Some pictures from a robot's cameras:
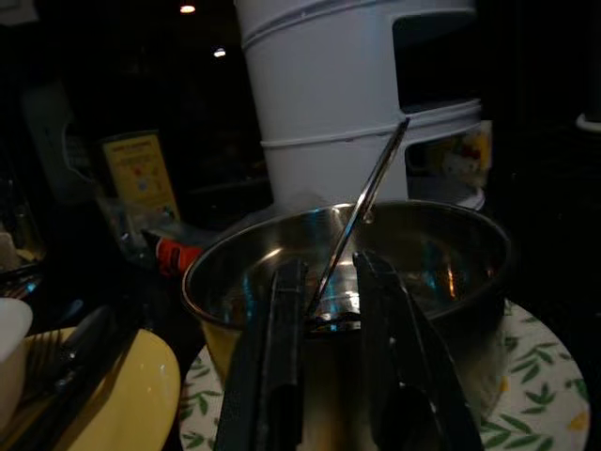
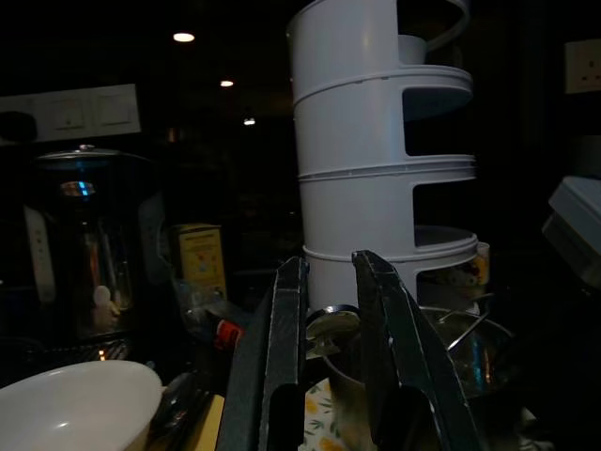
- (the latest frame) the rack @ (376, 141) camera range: 43.1 cm
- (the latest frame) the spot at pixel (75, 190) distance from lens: 38.8 cm
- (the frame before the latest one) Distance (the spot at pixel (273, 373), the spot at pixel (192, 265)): 13.1 cm
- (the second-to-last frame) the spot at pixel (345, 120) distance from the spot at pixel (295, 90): 5.3 cm
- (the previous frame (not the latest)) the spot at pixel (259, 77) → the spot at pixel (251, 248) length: 20.4 cm
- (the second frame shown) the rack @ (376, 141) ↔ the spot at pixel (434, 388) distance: 38.9 cm
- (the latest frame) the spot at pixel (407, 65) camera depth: 42.1 cm
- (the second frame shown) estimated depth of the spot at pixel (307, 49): 45.8 cm
